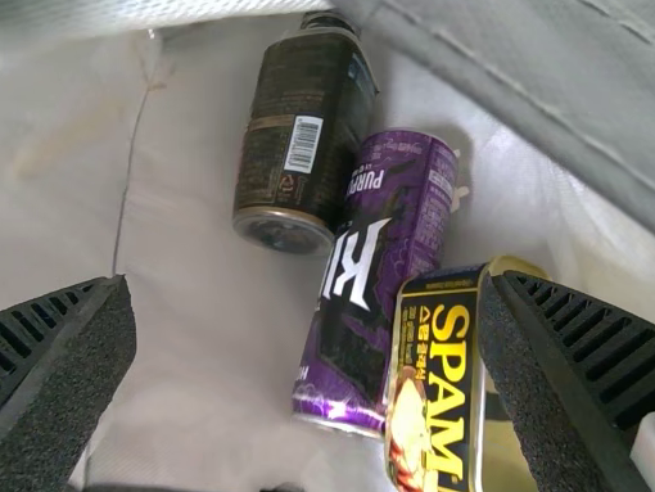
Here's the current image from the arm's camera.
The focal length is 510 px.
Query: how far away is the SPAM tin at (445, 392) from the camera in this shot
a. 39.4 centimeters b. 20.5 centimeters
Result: b
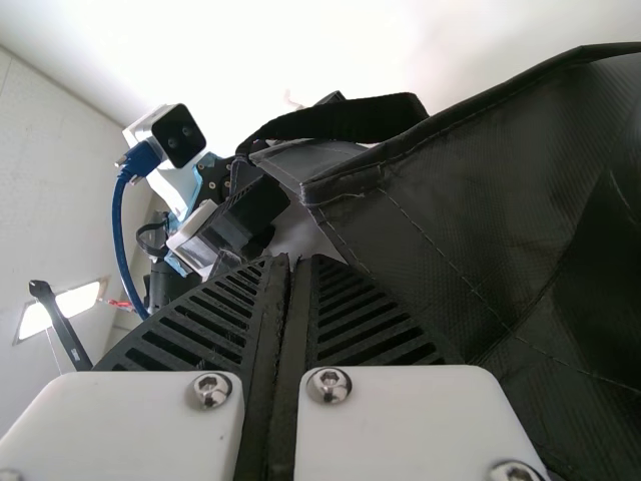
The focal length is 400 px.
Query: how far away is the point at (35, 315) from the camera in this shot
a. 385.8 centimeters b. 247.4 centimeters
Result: b
